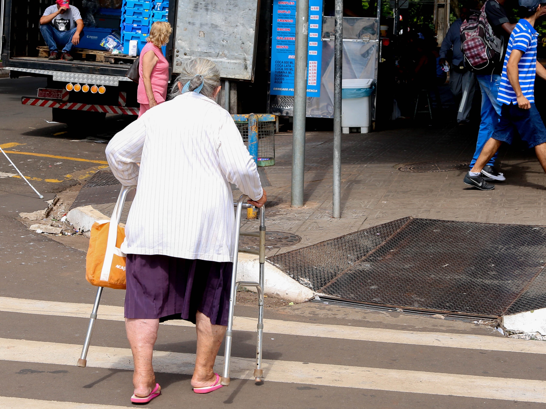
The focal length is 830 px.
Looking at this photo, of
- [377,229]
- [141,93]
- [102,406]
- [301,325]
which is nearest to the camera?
[102,406]

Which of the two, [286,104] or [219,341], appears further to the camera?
[286,104]

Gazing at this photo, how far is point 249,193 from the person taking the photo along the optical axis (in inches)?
149

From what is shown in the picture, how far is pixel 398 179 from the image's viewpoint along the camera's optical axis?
8.97 m

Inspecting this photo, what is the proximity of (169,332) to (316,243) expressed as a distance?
6.60 feet

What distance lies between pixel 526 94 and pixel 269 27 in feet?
19.6

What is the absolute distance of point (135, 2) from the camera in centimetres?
1396

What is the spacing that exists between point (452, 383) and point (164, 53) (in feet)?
29.2

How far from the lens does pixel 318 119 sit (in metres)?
14.2

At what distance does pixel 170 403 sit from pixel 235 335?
3.59ft

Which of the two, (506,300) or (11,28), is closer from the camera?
(506,300)

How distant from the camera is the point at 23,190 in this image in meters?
9.16

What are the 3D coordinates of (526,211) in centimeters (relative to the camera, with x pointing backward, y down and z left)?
(-743, 6, -227)

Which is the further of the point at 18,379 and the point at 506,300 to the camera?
the point at 506,300

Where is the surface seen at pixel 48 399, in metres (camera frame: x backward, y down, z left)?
(-3.77, 0.89, 1.03)

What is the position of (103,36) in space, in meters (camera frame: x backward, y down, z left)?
(-15.18, -3.09, 3.12)

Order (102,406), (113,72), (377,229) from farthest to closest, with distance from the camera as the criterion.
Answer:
1. (113,72)
2. (377,229)
3. (102,406)

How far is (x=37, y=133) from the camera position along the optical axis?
1326cm

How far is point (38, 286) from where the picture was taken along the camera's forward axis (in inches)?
230

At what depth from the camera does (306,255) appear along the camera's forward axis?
6335 mm

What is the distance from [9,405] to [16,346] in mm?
843

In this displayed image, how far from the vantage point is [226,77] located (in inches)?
471

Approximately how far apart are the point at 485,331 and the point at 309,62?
8.56 m
